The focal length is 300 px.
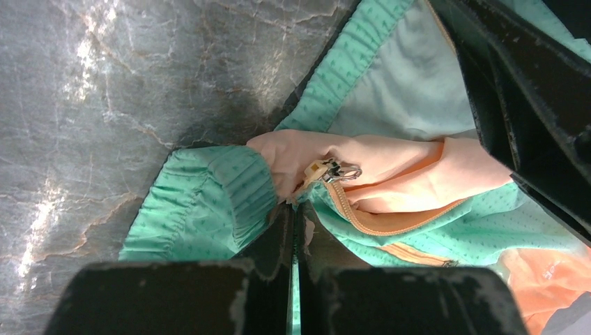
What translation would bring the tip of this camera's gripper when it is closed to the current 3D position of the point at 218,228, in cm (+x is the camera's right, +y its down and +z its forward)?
(-3.9, 1.1, 0.1)

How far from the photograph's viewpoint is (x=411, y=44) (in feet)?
0.44

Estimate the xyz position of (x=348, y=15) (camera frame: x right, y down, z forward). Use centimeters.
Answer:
(2.0, -6.3, 12.4)

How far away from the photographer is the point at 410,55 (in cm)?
13.7

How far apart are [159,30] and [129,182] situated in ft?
0.22

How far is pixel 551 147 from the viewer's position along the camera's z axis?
4.13 inches

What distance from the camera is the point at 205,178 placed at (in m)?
0.14

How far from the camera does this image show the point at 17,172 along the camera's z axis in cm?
11.8

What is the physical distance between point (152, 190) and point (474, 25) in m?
0.14

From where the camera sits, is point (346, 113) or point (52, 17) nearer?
point (52, 17)

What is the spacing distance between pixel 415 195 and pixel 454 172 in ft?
0.07

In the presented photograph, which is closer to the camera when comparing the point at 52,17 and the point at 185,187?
the point at 52,17

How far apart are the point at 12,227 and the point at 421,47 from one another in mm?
197

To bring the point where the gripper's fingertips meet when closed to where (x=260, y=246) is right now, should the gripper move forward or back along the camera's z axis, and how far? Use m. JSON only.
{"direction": "back", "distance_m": 0.059}

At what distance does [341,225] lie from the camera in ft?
0.53

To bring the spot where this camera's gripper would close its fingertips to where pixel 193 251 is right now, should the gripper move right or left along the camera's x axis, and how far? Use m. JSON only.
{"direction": "left", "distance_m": 0.052}

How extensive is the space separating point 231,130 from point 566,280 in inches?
19.35

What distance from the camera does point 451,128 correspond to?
16.0cm

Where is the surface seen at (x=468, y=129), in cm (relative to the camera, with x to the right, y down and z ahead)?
(9.0, -2.1, 16.1)

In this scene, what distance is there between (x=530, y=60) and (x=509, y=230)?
0.17 metres

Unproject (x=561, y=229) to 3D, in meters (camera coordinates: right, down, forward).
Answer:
(0.183, 0.042, 0.209)

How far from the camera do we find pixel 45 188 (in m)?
0.12

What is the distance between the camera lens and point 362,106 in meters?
0.15

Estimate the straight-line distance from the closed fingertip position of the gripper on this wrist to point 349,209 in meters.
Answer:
0.03

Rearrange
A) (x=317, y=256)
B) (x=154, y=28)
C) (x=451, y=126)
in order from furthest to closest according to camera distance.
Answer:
(x=451, y=126)
(x=154, y=28)
(x=317, y=256)

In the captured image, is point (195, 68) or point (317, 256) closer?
point (317, 256)

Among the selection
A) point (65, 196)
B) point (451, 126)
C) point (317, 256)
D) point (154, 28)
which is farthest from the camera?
point (451, 126)
